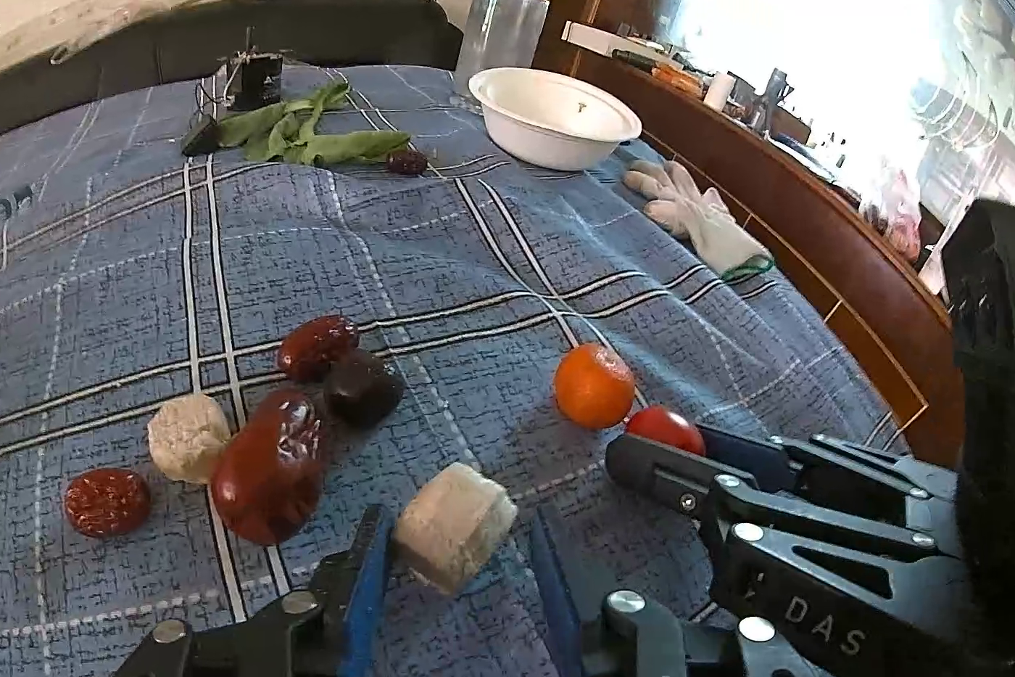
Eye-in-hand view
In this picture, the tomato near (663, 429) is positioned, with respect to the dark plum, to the right.
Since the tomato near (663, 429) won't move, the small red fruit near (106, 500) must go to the right in the image to meet it.
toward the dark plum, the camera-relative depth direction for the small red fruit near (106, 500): farther
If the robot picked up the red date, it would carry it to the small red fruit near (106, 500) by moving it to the left in the frame.
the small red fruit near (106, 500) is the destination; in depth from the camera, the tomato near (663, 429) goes closer
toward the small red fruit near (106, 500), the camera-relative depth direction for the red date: closer
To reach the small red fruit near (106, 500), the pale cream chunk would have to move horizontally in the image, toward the left.
